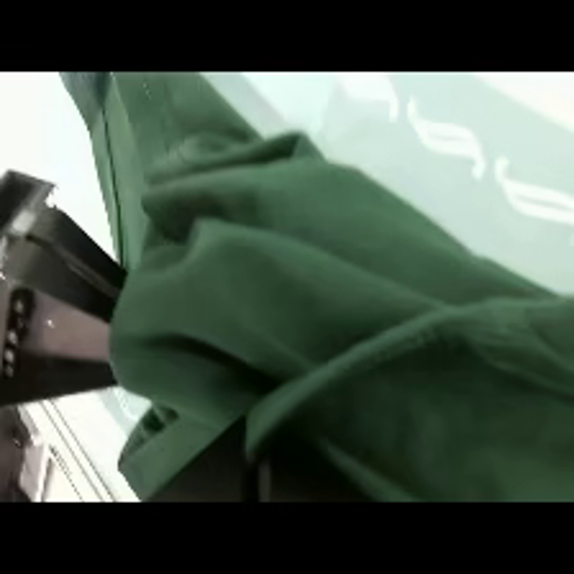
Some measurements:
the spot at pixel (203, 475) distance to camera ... 14.0 cm.
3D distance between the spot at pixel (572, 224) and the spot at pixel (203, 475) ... 12.5 cm.
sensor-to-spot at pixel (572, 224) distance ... 16.8 cm.
